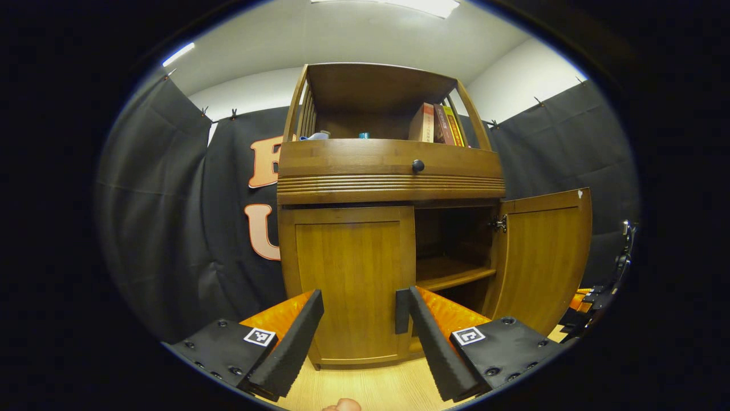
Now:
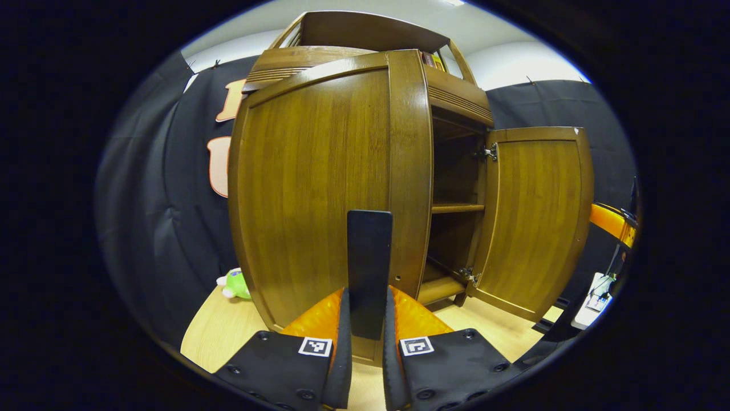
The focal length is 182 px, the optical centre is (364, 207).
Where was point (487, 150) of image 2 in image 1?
[499, 222]
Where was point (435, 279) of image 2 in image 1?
hidden
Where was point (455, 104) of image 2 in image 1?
[467, 188]
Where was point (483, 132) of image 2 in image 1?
[496, 204]
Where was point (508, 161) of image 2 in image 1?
[515, 232]
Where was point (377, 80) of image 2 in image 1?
[393, 232]
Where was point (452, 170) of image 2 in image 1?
[470, 235]
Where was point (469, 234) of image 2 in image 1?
[483, 292]
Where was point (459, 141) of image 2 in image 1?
[475, 209]
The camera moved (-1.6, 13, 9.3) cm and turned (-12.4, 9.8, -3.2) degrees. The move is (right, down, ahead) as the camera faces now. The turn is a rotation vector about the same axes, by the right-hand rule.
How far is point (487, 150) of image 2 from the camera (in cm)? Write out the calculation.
Match in image 1: (499, 222)
Lens distortion: too large to triangulate
Estimated depth: about 35.2 cm
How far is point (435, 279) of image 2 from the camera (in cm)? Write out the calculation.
Match in image 1: hidden, so can't triangulate
Estimated depth: about 51.2 cm
